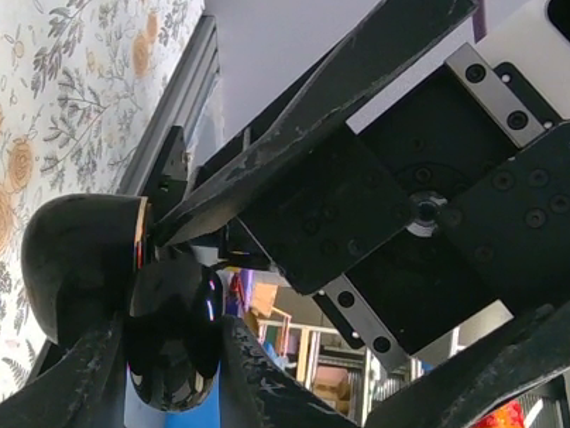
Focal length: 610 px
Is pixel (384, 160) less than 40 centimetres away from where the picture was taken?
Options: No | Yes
Yes
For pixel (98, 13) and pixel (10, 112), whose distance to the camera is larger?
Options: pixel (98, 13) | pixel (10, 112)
pixel (98, 13)
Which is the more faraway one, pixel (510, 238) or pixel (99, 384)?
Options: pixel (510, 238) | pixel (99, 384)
pixel (510, 238)
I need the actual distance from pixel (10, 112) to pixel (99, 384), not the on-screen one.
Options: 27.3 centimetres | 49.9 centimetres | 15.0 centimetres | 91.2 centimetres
27.3 centimetres
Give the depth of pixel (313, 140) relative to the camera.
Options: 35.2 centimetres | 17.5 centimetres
17.5 centimetres
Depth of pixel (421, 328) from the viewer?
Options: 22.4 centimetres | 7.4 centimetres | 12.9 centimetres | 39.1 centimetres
22.4 centimetres
